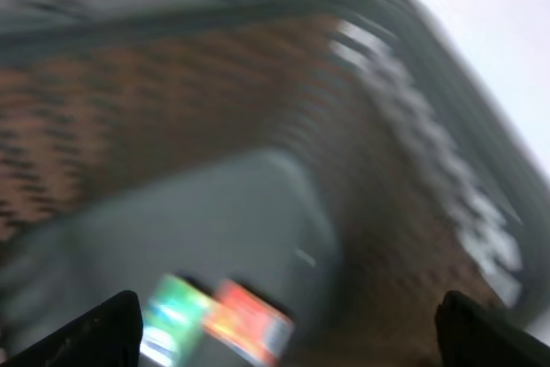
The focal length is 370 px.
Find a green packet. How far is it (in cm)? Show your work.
Location: (178, 306)
Edge pixels: (147, 308), (200, 338)
Size in pixels = sqrt((200 - 147)^2 + (338 - 308)^2) = 61 px
Physical size: about 6.2 cm
Depth = focal length * physical size / size in pixels = 370 * 6.2 / 61 = 37.6 cm
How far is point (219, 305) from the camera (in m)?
0.40
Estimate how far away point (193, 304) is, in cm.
39.0
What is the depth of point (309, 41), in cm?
33.2
